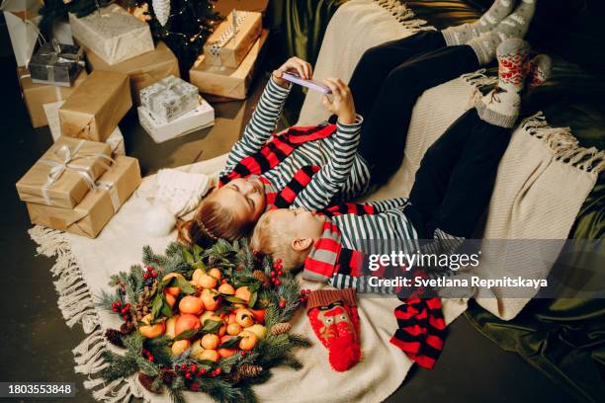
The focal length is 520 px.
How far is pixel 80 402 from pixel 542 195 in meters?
1.27

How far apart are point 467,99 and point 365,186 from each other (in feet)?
1.40

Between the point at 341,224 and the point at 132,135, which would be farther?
the point at 132,135

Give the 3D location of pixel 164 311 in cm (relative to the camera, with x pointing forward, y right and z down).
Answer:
(132, -35, 28)

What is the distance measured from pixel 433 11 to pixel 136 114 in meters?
1.26

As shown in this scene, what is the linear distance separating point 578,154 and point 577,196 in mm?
109

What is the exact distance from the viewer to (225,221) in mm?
1474

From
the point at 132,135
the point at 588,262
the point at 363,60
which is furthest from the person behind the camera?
the point at 132,135

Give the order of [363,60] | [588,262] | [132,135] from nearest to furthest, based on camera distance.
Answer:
1. [588,262]
2. [363,60]
3. [132,135]

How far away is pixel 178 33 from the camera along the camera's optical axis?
2227mm

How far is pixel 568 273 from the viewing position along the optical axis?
1.38 metres

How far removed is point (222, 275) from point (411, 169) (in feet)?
2.35

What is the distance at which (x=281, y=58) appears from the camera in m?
2.47

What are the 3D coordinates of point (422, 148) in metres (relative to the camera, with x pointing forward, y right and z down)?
(1.65, 0.38, -0.17)

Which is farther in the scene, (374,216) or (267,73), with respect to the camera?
(267,73)

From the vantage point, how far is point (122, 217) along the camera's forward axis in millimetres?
1716

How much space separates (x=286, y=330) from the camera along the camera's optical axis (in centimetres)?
134

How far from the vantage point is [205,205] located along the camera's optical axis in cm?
149

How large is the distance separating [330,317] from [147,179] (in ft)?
2.87

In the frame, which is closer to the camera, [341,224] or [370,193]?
[341,224]

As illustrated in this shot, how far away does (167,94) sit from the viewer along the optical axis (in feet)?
6.66

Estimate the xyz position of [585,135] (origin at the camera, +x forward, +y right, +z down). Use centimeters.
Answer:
(138, 75, -17)

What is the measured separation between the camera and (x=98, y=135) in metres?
1.84
